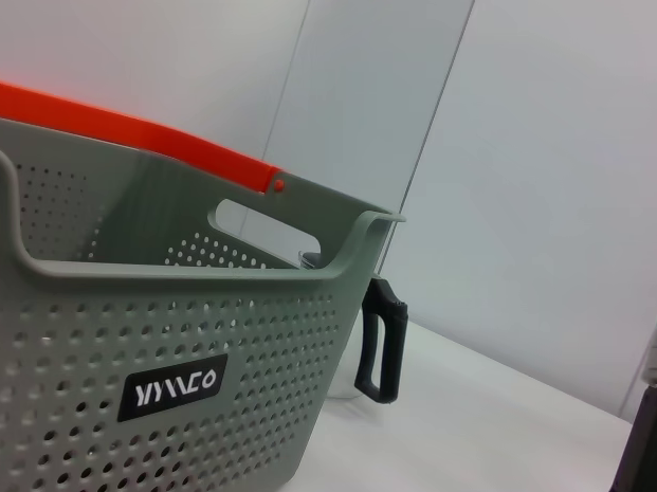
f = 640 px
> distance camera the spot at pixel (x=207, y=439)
Around 31.4cm.
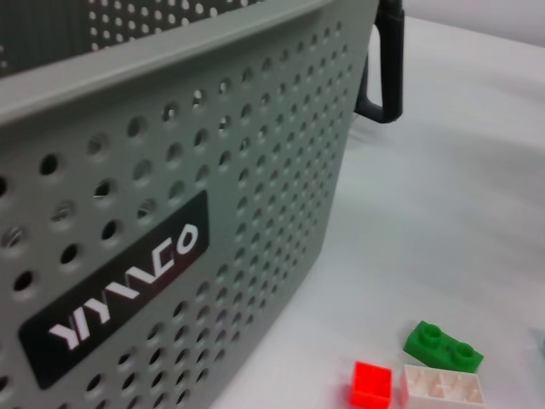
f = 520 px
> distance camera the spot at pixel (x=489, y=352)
Around 25.2cm.
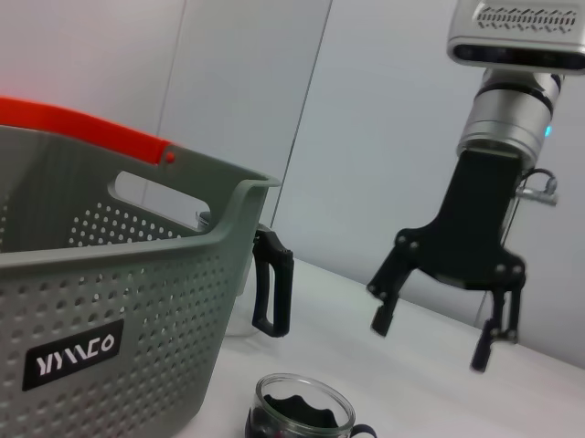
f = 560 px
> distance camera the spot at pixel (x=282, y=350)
Around 59.8cm.
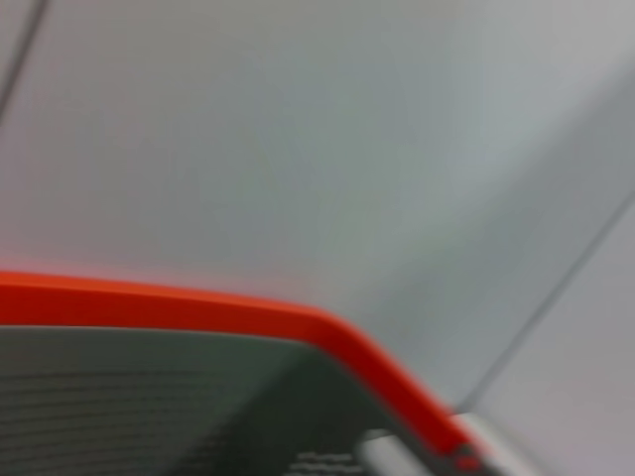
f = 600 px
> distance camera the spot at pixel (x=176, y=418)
Around 38.1cm.
